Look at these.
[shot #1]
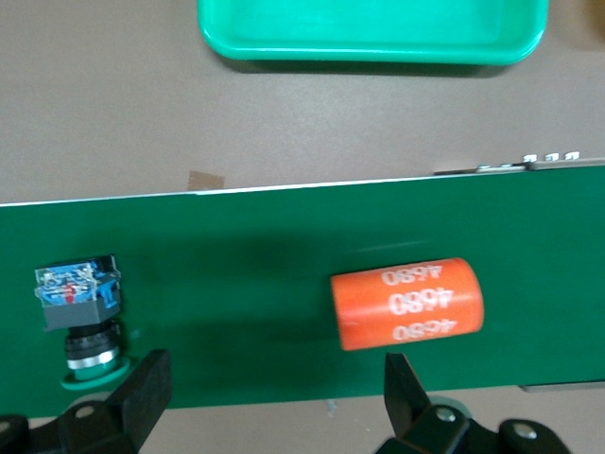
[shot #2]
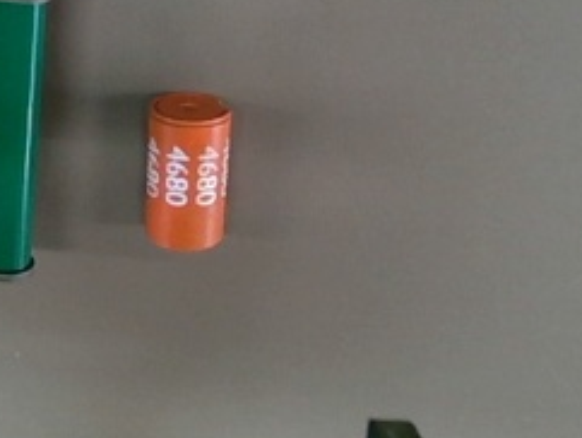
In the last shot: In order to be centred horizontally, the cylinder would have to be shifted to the right.
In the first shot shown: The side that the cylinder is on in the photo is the right.
